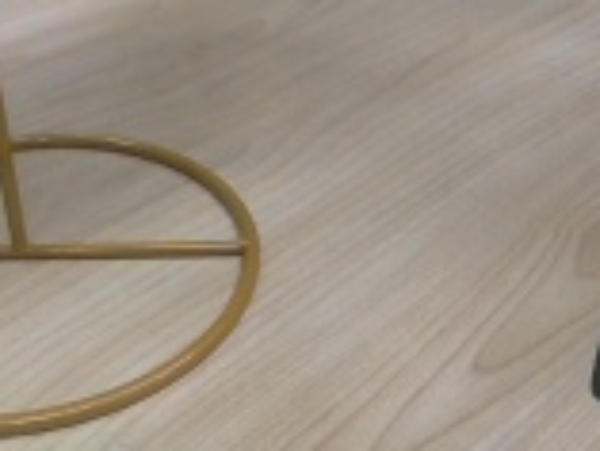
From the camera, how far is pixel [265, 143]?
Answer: 34.4 cm
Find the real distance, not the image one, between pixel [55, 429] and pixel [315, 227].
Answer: 12.0 cm
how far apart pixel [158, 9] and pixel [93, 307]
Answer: 27.2 cm
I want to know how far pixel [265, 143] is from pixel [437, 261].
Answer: 9.6 cm
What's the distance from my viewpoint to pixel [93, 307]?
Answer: 24.9 cm
